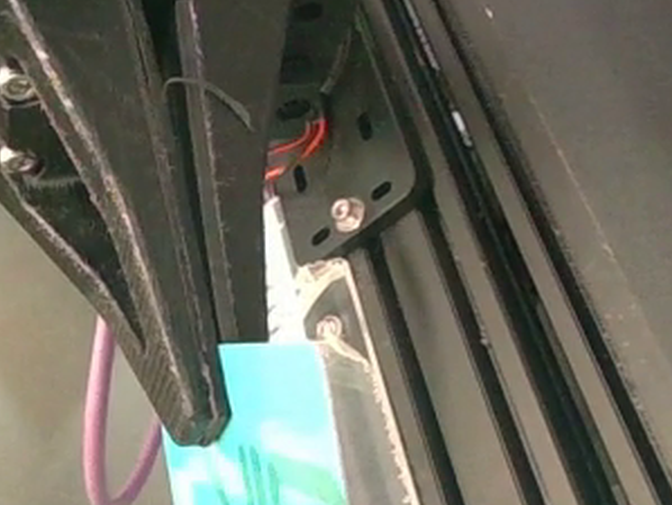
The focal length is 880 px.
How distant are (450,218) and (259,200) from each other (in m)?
0.227

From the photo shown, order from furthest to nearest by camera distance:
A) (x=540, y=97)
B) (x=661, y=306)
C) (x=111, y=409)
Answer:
(x=111, y=409), (x=540, y=97), (x=661, y=306)

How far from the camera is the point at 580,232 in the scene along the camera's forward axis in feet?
1.023

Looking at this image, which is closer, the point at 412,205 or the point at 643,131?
the point at 643,131

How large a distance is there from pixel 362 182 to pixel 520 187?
70mm

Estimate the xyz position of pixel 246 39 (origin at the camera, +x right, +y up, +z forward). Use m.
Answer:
(-0.014, 0.032, 0.134)

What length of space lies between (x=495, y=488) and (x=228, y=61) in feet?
0.704

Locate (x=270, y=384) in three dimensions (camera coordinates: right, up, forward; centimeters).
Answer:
(-0.8, -1.6, 10.8)

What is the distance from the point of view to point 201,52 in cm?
13.0

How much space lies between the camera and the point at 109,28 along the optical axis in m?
0.125

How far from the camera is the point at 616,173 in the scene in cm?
30.9

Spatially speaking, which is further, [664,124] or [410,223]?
[410,223]

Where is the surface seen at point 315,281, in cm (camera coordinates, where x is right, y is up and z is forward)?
(-0.9, -1.3, 38.3)

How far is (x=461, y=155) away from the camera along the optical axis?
14.23 inches

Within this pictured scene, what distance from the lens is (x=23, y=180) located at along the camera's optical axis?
15.6 cm

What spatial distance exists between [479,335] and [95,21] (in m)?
0.231

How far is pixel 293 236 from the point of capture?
395 millimetres

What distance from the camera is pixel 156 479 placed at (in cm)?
42.6

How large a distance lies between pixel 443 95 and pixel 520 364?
12.8 cm

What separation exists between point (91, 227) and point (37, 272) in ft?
1.457

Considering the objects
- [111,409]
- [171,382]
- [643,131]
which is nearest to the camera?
[171,382]

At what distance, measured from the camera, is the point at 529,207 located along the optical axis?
1.088 feet

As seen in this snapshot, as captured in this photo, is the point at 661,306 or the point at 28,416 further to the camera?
the point at 28,416
